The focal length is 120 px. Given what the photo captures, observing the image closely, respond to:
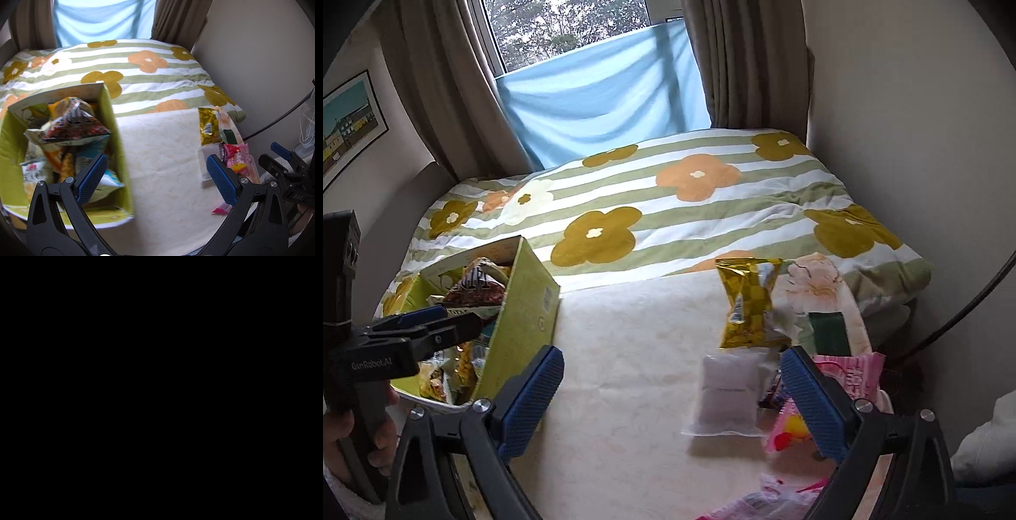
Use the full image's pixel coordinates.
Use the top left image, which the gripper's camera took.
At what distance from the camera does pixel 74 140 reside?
0.511ft

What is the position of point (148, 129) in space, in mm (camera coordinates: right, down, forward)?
(-24, 21, 308)

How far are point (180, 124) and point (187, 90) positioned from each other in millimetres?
378

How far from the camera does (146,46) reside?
2.708 feet

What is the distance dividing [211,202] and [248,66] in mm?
827

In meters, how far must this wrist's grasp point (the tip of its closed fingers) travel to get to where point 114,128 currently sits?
0.08

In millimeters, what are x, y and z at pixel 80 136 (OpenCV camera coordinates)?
(-119, 25, 159)

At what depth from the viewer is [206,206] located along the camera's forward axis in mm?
225

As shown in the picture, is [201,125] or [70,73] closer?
[201,125]

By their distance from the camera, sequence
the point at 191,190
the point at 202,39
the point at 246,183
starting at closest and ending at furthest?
the point at 246,183 < the point at 191,190 < the point at 202,39

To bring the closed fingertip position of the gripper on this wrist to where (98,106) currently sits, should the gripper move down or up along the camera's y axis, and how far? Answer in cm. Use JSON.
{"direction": "up", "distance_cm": 6.3}

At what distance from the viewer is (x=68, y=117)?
15.0 centimetres

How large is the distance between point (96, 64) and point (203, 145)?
2.362 ft

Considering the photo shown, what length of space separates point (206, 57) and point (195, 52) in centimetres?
18.4

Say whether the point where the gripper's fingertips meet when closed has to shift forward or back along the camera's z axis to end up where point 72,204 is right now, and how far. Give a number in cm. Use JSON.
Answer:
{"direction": "back", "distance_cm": 8.9}

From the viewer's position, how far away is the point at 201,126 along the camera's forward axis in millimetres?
339

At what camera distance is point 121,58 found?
0.69 m

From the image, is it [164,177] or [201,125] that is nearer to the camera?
[164,177]

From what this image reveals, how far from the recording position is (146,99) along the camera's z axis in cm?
58.2

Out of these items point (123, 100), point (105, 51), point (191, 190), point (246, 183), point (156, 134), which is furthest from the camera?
point (105, 51)

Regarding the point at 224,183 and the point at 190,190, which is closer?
the point at 224,183

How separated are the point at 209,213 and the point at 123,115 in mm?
470

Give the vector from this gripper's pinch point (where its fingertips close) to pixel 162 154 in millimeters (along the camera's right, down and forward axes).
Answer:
(12, 45, 150)

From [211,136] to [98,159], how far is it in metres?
0.30

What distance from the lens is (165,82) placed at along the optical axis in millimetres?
677

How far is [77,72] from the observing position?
56.8 centimetres

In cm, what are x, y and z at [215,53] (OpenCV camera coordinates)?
(49.6, -57.3, 83.4)
